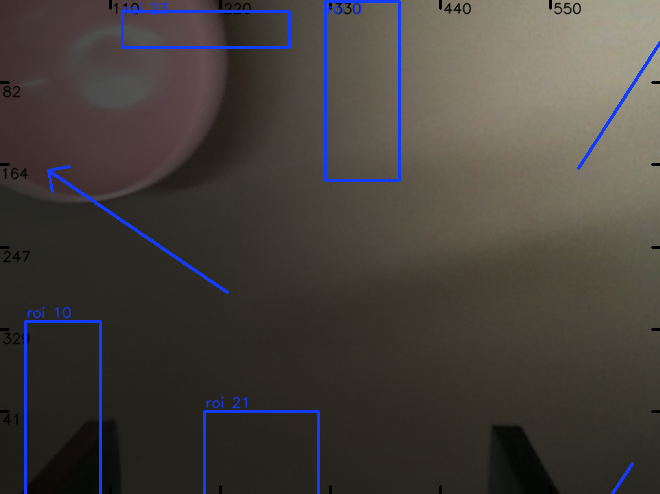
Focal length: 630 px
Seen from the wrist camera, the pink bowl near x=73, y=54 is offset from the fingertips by 13.9 cm to the left.
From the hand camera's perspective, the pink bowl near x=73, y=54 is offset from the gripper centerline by 12.3 cm up.
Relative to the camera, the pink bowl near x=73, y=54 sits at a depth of 34.1 cm.
